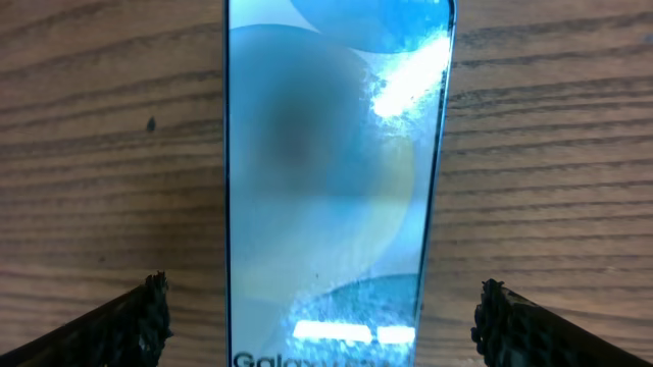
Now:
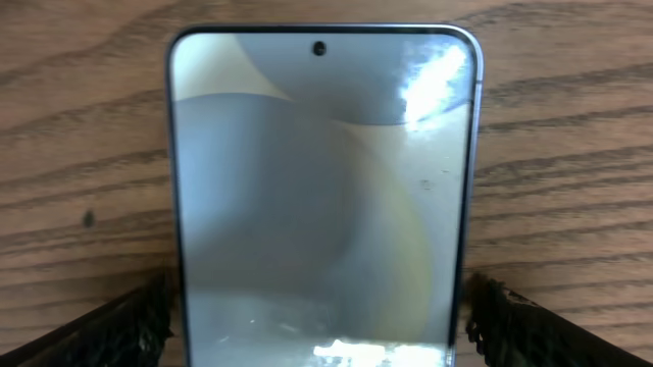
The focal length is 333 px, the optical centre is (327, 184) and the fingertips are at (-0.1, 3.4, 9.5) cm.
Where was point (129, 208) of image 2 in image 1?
[184, 117]
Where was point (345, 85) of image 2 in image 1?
[359, 21]
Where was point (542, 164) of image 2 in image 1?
[500, 93]
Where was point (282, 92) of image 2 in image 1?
[312, 25]
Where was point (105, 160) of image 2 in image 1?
[167, 77]
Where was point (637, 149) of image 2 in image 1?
[567, 84]
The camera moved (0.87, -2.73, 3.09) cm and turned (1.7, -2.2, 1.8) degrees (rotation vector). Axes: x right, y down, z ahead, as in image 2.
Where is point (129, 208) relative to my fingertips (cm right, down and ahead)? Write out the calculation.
Match in image 1: (184, 117)
Lens distortion: small
With the camera's turn undone = (184, 117) rotated by (-1.7, 2.2, -1.8) degrees = (198, 132)
Shift in y = 132 − 208 = -76 px
Pixels from centre = 132 − 184 = -52 px
Depth = (focal length × move down − pixels from centre × move ahead) / shift = (333 × (-2.73) − (-52) × 3.09) / (-76) = (-909.09 − (-160.68)) / (-76) = -748.41 / (-76) = 9.8 cm
Right of the camera = (x − centre x) × depth / focal length = (129 − 327) × 9.8 / 333 = -5.8 cm
Down from the camera = (y − centre y) × depth / focal length = (208 − 184) × 9.8 / 333 = 0.7 cm
From the fingertips = (right, down, depth) − fingertips = (-5.8, 0.7, 9.8) − (-0.1, 3.4, 9.5) = (-5.7, -2.7, 0.3) cm
Is that point where the fingertips would close? no
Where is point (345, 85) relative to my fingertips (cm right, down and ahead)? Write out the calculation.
Match in image 1: (359, 21)
Lens distortion: small
With the camera's turn undone = (359, 21) rotated by (-1.7, 2.2, -1.8) degrees = (366, 31)
Shift in y = 31 − 85 = -54 px
Pixels from centre = 31 − 184 = -153 px
Depth = (focal length × move down − pixels from centre × move ahead) / shift = (333 × (-2.73) − (-153) × 3.09) / (-54) = (-909.09 − (-472.77)) / (-54) = -436.32 / (-54) = 8.1 cm
Right of the camera = (x − centre x) × depth / focal length = (345 − 327) × 8.1 / 333 = 0.4 cm
Down from the camera = (y − centre y) × depth / focal length = (85 − 184) × 8.1 / 333 = -2.4 cm
From the fingertips = (right, down, depth) − fingertips = (0.4, -2.4, 8.1) − (-0.1, 3.4, 9.5) = (0.5, -5.8, -1.4) cm
Is that point where the fingertips would close? no
